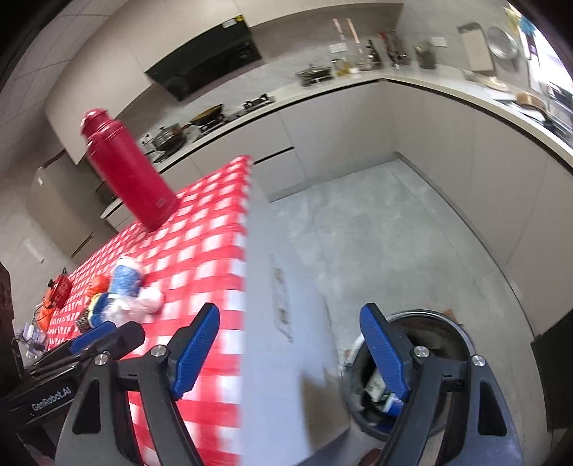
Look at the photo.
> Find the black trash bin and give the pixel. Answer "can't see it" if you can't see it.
(447, 323)
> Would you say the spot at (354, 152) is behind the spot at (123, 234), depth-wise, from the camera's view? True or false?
True.
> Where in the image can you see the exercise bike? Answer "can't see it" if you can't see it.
can't see it
